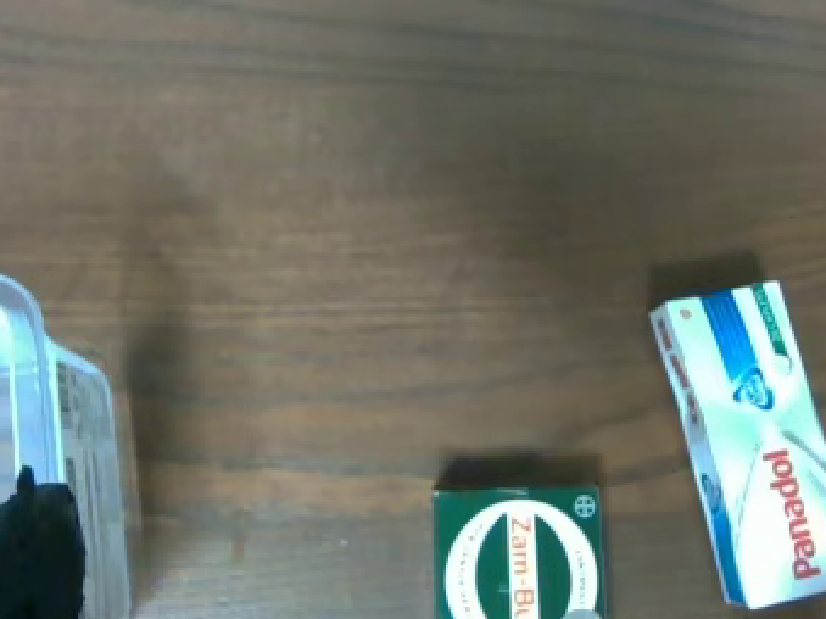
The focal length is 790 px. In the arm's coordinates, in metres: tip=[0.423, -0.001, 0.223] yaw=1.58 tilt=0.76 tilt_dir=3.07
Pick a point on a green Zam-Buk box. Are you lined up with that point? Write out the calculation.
Green Zam-Buk box: at (517, 534)
Going straight down, the gripper lands at: (428, 539)
Gap right in the picture ~ 0.032 m
Gap up in the picture ~ 0.002 m
Picture right, in the arm's axes = (cos(yaw), sin(yaw)) = (cos(1.58), sin(1.58)) = (-0.009, 1.000)
Picture up, in the arm's axes = (-sin(yaw), cos(yaw)) = (-1.000, -0.009)
Move = gap right * picture right + gap up * picture up = 0.032 * (-0.009, 1.000) + 0.002 * (-1.000, -0.009) = (-0.002, 0.032) m
New position = tip + move = (0.423, -0.001) + (-0.002, 0.032) = (0.421, 0.031) m
Distance to move = sqrt((-0.002)**2 + 0.032**2) = 0.032 m
Lined up (within 0.02 m)? 0.032 >= 0.02, so no
